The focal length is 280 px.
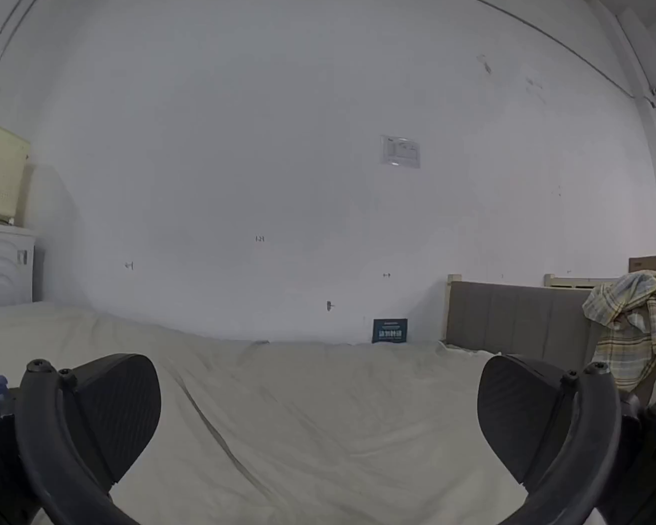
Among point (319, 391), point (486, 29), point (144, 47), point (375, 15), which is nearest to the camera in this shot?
point (319, 391)

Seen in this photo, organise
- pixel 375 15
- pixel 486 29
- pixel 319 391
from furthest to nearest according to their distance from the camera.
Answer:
pixel 486 29
pixel 375 15
pixel 319 391

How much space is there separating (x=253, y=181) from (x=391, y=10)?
156.5cm

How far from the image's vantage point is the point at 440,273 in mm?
1409

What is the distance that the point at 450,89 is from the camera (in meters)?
1.442

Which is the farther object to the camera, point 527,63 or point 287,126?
point 527,63

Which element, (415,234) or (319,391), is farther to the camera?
(415,234)

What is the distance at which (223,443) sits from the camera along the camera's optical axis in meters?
0.457

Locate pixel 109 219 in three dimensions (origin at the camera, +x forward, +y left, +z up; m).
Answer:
(1.143, 1.099, 0.176)

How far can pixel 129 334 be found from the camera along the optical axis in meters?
0.909

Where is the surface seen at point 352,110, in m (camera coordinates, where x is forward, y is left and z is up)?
(1.339, -0.135, 0.792)

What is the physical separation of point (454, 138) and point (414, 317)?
1.025 m

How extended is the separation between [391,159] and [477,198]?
561 mm

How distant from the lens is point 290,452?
46.6 cm

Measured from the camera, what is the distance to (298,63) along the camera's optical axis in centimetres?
129.1

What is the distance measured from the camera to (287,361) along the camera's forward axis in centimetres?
97.0

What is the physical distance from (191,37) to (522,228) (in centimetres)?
235.6

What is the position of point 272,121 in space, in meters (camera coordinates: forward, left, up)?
(1.273, 0.279, 0.694)

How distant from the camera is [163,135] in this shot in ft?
3.878

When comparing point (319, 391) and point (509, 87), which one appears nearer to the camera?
point (319, 391)

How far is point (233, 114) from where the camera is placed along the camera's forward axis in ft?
4.067

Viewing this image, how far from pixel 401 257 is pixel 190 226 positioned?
1.023m

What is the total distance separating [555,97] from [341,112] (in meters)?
2.018
